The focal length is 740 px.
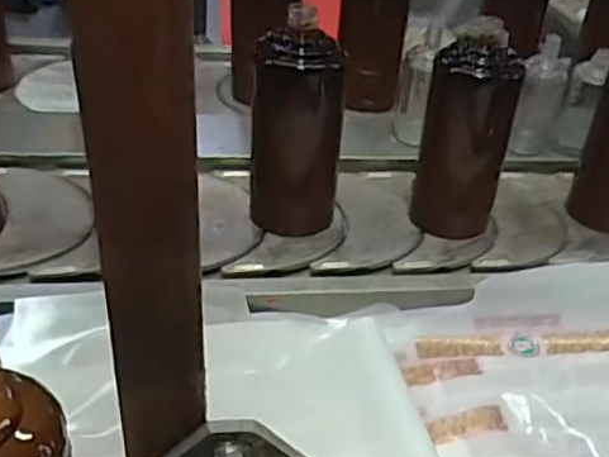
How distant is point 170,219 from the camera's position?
11.92 inches

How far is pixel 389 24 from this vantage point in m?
0.880

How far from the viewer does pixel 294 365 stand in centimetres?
57.9

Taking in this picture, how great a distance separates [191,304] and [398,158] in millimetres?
506

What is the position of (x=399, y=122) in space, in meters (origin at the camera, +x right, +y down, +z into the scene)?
(0.108, -0.116, 0.849)

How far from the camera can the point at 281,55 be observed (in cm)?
64.0

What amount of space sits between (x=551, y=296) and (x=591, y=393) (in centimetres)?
10.2

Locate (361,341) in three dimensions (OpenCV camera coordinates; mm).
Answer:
(47, 91, 590)

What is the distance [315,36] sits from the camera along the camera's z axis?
63.6 cm

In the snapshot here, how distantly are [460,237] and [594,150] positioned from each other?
16.1 cm

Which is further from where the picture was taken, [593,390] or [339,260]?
[339,260]

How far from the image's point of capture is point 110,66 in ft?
0.876

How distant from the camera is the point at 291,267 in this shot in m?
0.650

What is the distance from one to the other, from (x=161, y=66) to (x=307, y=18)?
388 mm

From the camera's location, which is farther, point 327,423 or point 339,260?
point 339,260

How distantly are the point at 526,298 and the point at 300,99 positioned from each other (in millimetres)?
259

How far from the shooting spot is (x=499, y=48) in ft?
2.110

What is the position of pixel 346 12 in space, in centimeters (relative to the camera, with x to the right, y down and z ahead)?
(5.0, -23.7, 87.4)

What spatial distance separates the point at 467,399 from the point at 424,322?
0.283 feet

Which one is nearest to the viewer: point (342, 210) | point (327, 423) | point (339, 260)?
point (327, 423)

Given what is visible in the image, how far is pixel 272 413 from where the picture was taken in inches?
21.18

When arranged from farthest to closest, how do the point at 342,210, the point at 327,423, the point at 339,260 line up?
the point at 342,210 > the point at 339,260 > the point at 327,423
